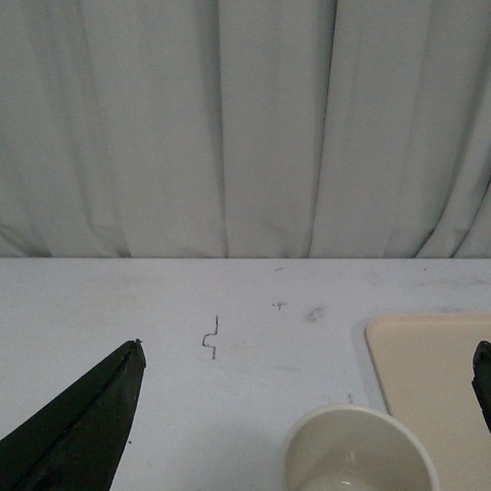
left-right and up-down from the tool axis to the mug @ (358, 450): 6 cm to the right and 21 cm down
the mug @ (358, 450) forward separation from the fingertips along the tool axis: 11 cm
